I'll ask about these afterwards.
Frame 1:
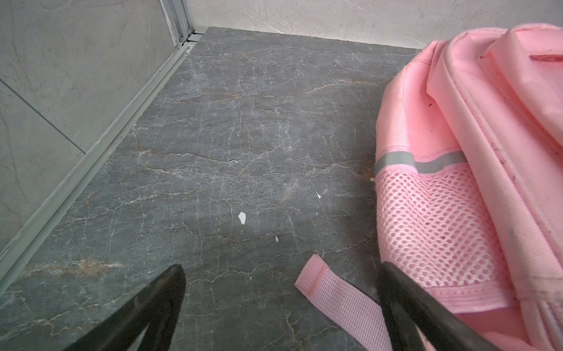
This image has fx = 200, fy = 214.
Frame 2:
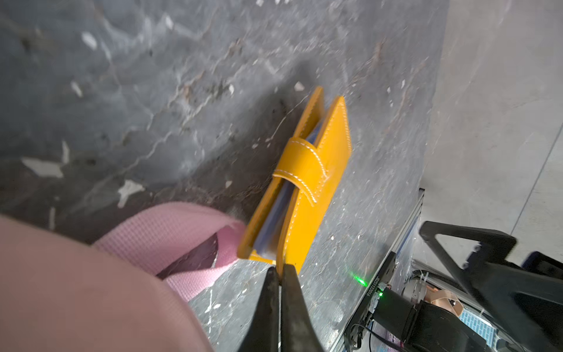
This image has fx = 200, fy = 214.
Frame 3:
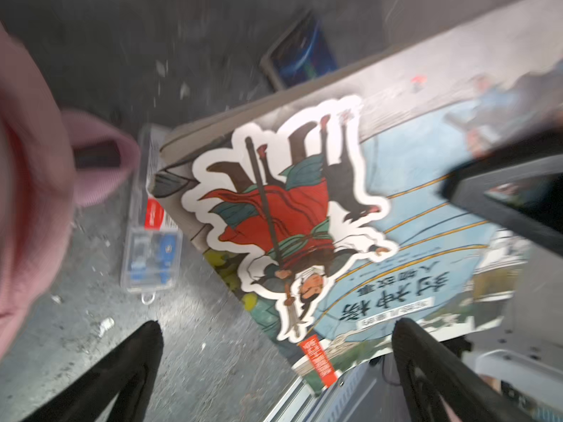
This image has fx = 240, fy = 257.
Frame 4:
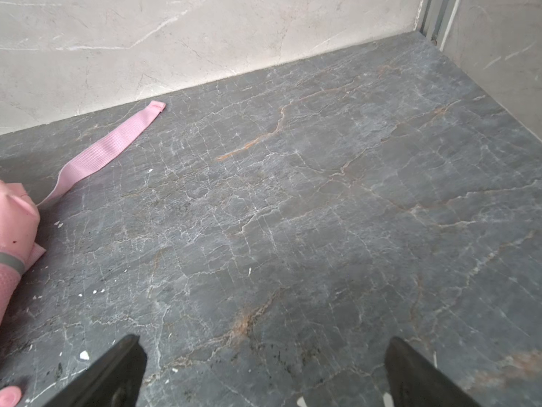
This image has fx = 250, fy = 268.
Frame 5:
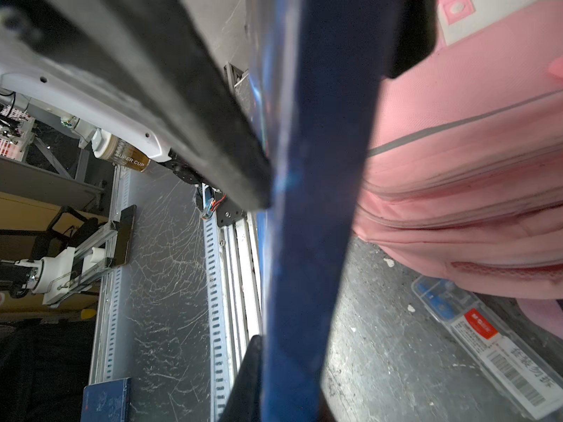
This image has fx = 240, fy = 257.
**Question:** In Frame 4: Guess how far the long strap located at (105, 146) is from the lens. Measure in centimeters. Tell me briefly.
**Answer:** About 30.9 centimetres.

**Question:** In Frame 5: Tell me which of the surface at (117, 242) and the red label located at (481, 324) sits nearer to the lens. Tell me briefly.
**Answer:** The red label located at (481, 324).

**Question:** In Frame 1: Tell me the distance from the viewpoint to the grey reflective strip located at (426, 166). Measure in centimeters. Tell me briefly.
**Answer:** Depth: 13.4 centimetres.

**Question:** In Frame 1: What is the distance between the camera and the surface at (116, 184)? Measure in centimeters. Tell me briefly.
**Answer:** That's 18.2 centimetres.

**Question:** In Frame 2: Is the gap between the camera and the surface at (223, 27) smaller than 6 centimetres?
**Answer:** No.

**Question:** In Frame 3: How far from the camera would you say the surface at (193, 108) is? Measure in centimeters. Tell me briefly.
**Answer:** About 23.2 centimetres from the camera.

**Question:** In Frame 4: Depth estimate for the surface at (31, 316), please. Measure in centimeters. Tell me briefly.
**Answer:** Roughly 20.6 centimetres.

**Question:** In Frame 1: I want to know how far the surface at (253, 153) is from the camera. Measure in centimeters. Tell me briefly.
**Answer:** It's about 20.6 centimetres away.

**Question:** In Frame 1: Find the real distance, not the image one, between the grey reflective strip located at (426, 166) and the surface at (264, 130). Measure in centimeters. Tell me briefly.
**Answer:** Straight line: 15.4 centimetres.

